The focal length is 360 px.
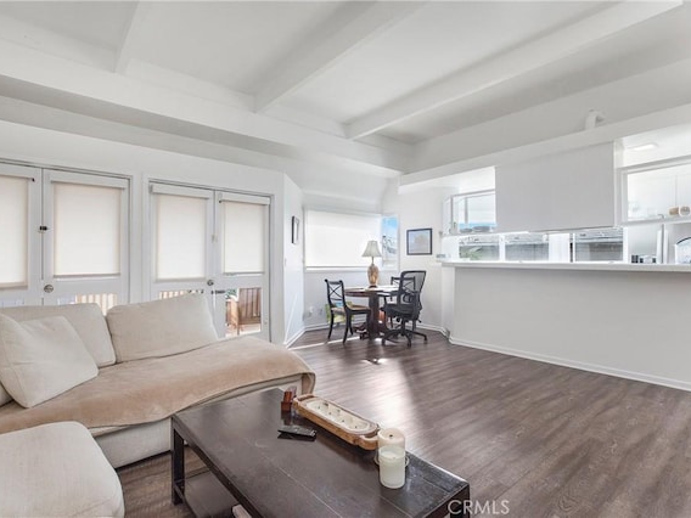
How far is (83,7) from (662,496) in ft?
16.6

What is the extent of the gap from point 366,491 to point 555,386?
2.98 meters

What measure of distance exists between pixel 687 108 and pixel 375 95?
122 inches

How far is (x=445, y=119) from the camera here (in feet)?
17.6

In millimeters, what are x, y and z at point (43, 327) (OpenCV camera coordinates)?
(-1820, 414, 2095)

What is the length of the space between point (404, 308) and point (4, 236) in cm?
450

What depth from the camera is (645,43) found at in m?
3.52

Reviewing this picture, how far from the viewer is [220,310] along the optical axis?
4.29m

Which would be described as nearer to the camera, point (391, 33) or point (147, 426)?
point (147, 426)

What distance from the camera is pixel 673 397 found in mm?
3216

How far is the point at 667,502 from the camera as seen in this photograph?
181cm

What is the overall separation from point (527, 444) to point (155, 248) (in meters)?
3.81

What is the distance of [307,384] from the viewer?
2664mm

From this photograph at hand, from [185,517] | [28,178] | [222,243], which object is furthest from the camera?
[222,243]

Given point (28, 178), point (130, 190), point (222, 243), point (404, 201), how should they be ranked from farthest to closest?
1. point (404, 201)
2. point (222, 243)
3. point (130, 190)
4. point (28, 178)

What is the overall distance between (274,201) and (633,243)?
4.24 m

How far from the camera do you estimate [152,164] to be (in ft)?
12.4

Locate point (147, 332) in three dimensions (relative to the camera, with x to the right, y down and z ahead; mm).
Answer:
(-1509, 561, 2676)

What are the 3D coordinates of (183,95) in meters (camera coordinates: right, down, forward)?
(-1.81, -1.82, 3.93)

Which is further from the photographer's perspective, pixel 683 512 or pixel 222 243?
pixel 222 243

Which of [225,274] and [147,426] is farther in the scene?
[225,274]

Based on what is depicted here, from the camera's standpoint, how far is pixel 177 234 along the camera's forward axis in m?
3.99

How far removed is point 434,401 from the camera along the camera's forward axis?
9.91 ft
